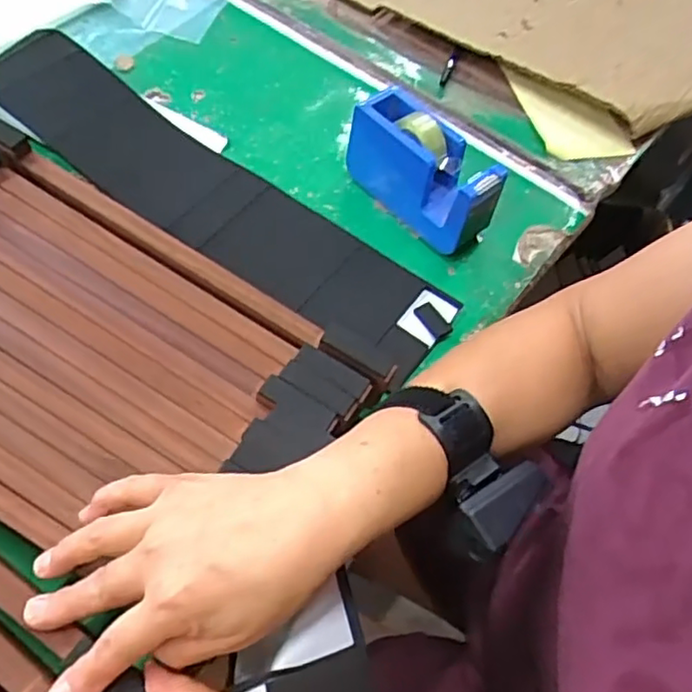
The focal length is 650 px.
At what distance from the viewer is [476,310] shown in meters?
0.520

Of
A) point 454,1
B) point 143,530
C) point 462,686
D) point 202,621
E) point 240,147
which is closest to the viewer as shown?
point 202,621

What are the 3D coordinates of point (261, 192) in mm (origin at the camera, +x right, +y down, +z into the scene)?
(-74, -133, 567)

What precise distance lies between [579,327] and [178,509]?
0.846ft

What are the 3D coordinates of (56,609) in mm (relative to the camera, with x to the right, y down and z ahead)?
(-149, 136, 338)

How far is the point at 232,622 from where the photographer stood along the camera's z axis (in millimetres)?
301

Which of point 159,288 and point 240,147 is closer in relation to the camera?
point 159,288

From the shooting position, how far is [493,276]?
0.540m

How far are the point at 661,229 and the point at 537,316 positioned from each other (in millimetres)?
848

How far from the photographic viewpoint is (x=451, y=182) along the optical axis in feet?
1.764

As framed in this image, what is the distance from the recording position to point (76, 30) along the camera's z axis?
2.182 feet

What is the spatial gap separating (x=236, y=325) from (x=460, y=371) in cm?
15.5

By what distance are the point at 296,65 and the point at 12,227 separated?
33.7cm

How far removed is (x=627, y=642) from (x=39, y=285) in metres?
0.399

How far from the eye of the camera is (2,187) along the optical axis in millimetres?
467

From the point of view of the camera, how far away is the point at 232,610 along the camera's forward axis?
298 mm

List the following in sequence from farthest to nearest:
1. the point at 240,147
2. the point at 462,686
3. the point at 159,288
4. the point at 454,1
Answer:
the point at 454,1 > the point at 240,147 > the point at 462,686 > the point at 159,288

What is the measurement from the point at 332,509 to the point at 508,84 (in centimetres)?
49.6

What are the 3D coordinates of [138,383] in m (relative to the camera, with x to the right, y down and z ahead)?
(-0.132, 0.024, 0.415)

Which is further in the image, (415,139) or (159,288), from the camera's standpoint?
(415,139)

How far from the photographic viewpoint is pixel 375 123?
524mm

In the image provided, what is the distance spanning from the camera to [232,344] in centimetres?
43.8

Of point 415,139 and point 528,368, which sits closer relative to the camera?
point 528,368
